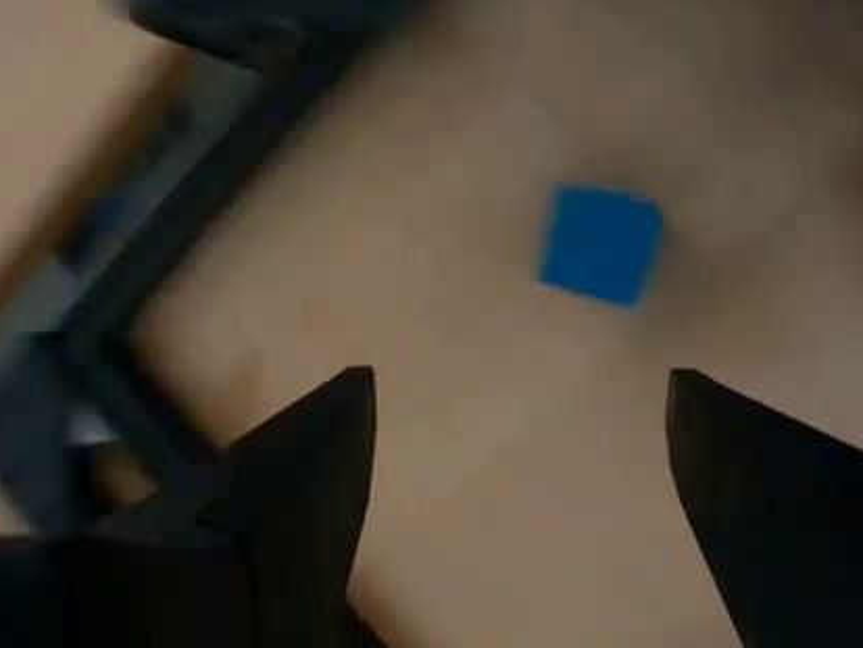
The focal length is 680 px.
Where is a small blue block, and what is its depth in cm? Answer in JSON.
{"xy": [601, 244], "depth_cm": 20.0}
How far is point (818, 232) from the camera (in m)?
0.199
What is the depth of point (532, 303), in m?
0.222
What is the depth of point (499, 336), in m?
0.225
